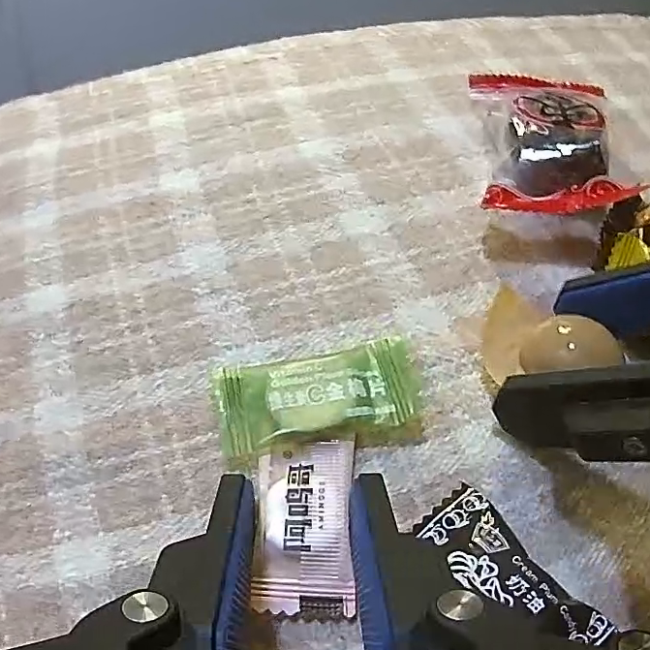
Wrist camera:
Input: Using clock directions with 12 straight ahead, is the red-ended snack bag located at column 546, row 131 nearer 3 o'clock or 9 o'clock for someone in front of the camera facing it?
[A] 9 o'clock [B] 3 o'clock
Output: A
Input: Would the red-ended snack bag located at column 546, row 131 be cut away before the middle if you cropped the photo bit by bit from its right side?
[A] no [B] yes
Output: B
